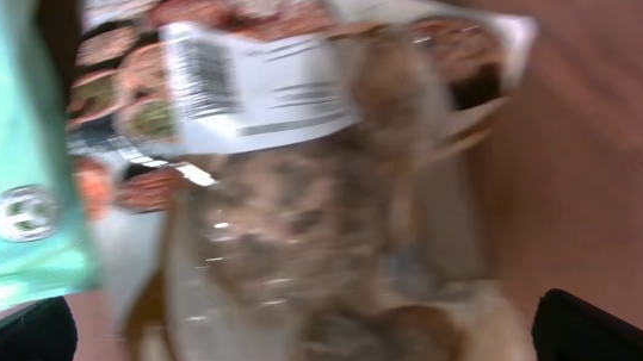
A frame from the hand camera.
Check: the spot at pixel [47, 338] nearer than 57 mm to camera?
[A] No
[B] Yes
A
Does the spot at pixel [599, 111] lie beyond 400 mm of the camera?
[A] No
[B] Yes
A
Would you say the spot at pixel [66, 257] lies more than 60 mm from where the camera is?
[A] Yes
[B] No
A
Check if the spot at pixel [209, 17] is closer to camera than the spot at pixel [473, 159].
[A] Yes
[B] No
A
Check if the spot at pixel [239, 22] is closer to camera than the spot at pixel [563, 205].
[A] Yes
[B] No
A
